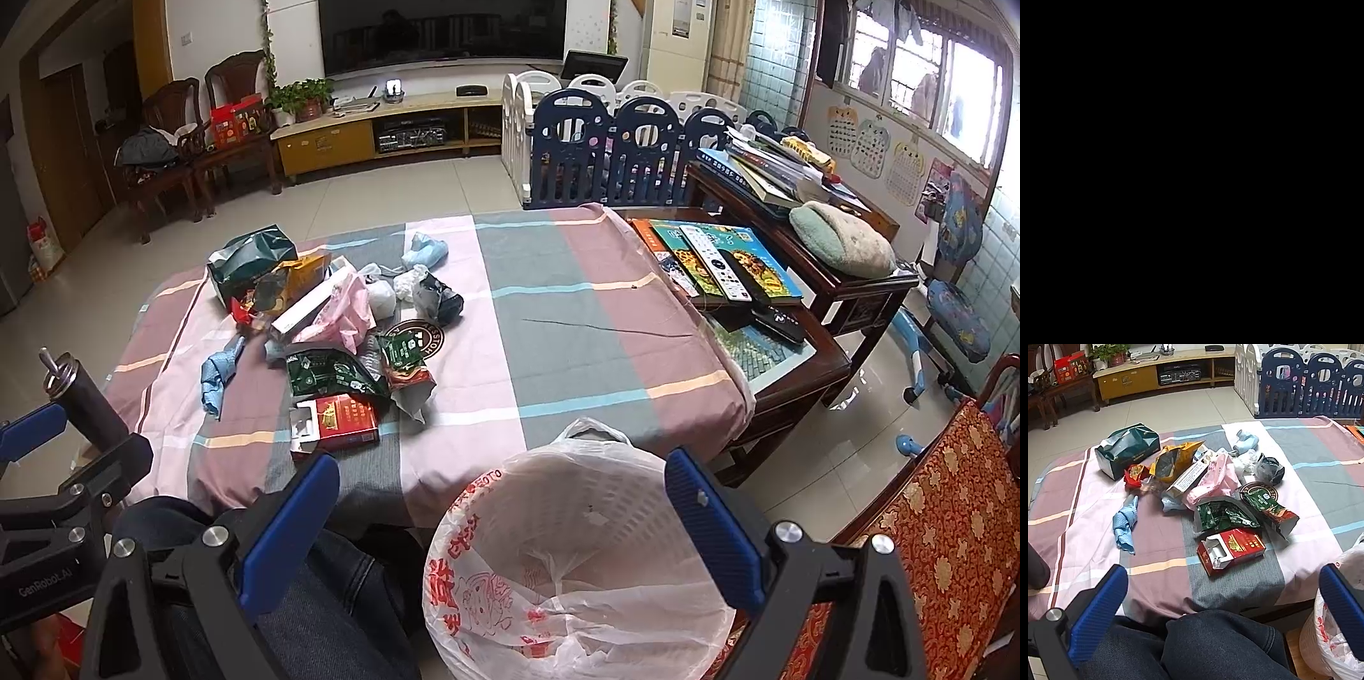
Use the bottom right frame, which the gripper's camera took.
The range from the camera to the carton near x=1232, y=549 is 37.5 centimetres.
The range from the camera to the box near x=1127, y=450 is 55.4 centimetres.
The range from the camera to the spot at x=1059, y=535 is 46.1 centimetres.
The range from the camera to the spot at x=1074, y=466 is 63.5 centimetres.
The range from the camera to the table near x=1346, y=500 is 45.5 centimetres.
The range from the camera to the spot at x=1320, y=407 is 165.0 centimetres.
